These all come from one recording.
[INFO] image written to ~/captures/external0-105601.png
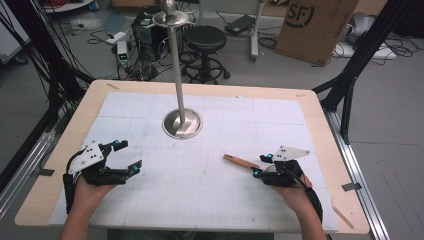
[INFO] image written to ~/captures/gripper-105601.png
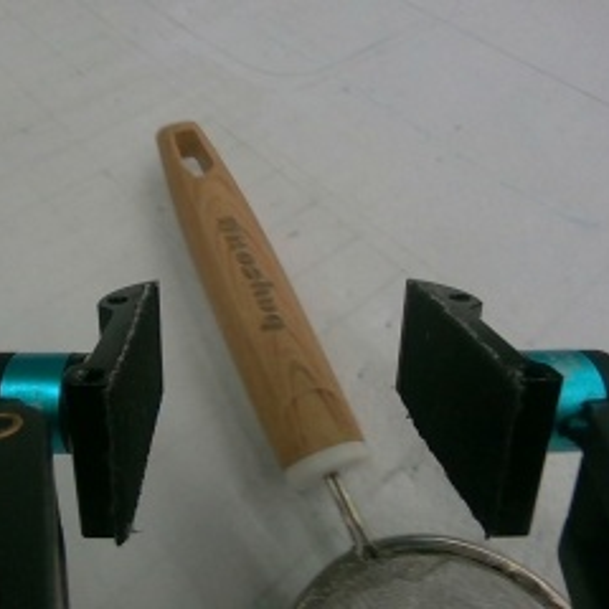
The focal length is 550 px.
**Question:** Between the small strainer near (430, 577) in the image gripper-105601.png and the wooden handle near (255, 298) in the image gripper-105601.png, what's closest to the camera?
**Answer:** The small strainer is nearer.

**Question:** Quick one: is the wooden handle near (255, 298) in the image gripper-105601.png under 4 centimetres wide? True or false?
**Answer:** true

